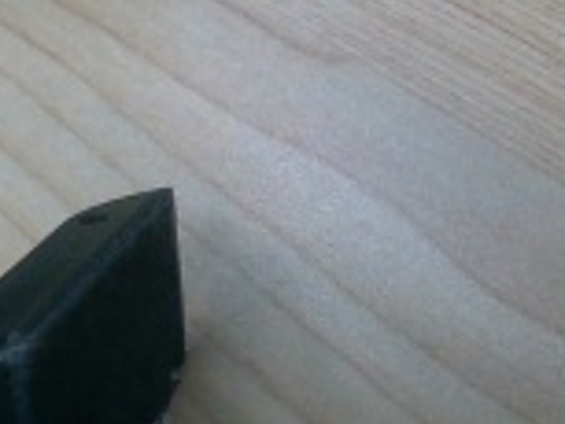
Query: How far away from the viewer does pixel (293,200) sit (centimetres)?
Result: 11.3
Query: Does the gap between the lens and pixel (422,79) exceed 20 centimetres? Yes or no?
Result: no
Query: Tell me the distance from the viewpoint to pixel (171,9). Report lengths in centimetres.
Result: 13.3
Query: In terms of distance to the camera, which is greater: pixel (120,223) or pixel (430,57)?
Result: pixel (430,57)
Query: Pixel (367,171) and pixel (171,9): distance (centimetres)?
Result: 4.4
